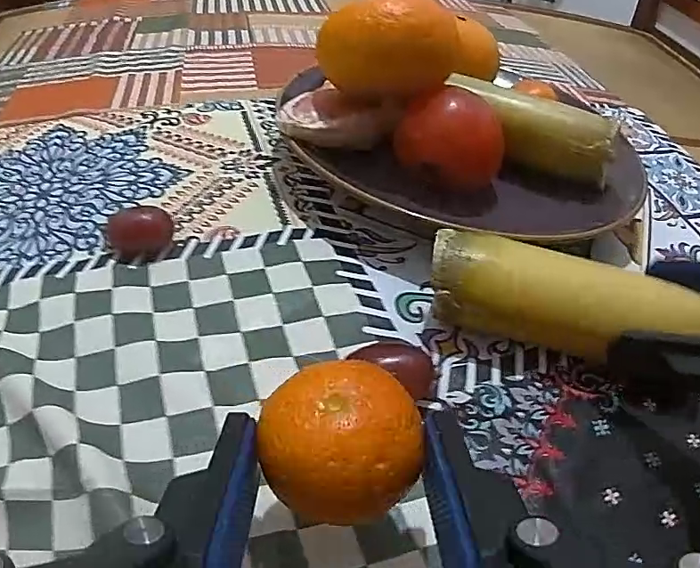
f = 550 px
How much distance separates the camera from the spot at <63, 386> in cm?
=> ~15.9 centimeters.
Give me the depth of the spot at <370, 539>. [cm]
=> ~13.5 centimeters.
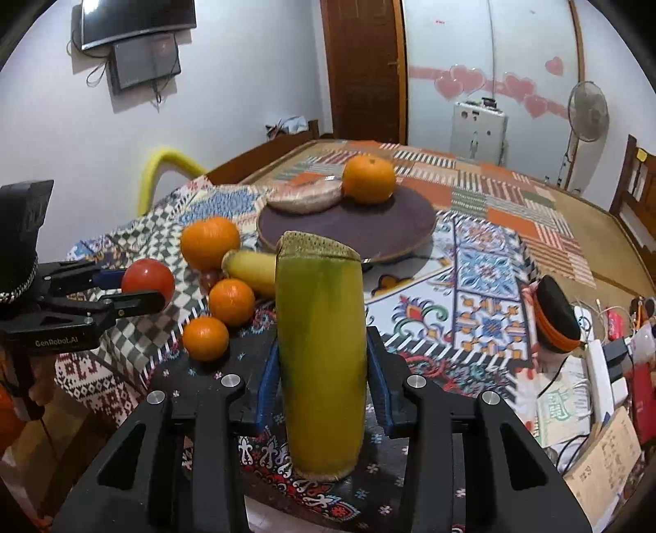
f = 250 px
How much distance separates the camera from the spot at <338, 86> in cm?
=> ~221.3 centimeters.
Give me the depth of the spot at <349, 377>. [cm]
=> ~9.0 centimeters.
